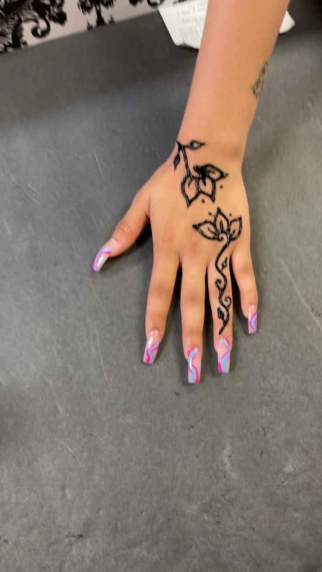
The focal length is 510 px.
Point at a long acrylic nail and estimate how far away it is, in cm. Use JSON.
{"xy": [223, 355], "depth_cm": 40.4}
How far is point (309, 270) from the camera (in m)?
0.434
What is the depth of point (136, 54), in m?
0.527
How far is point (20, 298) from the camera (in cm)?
43.1
